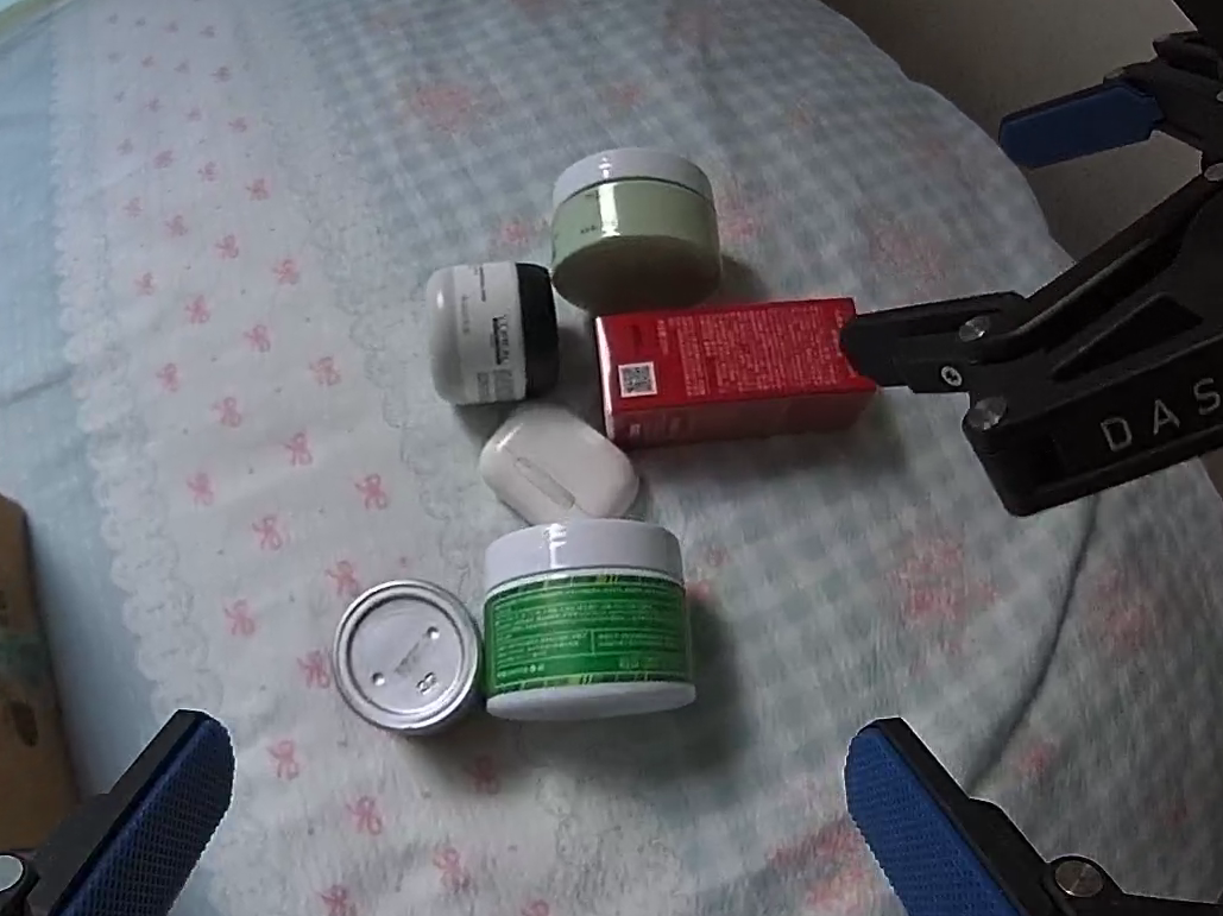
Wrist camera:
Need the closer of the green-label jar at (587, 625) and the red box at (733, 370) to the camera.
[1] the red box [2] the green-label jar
2
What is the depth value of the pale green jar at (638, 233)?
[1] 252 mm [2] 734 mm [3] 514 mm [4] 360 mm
1
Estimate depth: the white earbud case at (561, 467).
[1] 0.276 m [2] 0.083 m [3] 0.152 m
1
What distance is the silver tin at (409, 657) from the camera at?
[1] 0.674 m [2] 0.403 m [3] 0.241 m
3
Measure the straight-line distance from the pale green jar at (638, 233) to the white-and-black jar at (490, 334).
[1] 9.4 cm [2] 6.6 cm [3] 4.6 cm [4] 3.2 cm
2
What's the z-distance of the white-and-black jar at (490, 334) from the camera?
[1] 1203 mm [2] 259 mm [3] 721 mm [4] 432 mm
2
